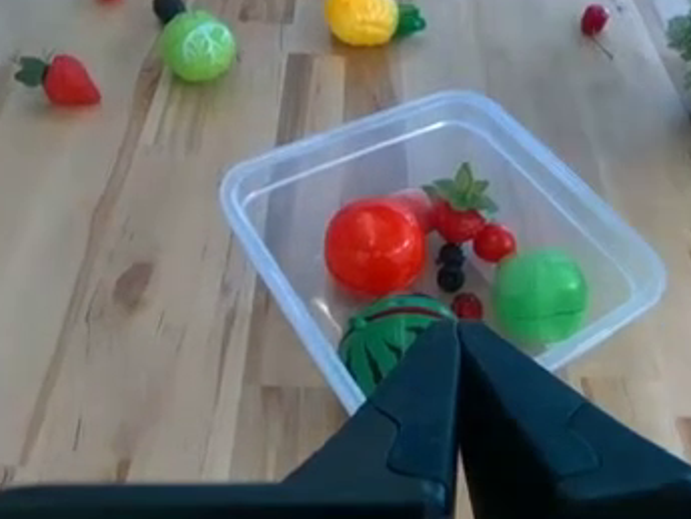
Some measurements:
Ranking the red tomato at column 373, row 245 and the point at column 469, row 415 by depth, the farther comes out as the red tomato at column 373, row 245.
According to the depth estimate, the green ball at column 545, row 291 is 0.296 m from the camera.
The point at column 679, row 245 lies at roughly 0.404 m from the camera.
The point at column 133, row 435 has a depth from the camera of 0.315 m.
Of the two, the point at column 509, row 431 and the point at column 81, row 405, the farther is the point at column 81, row 405.
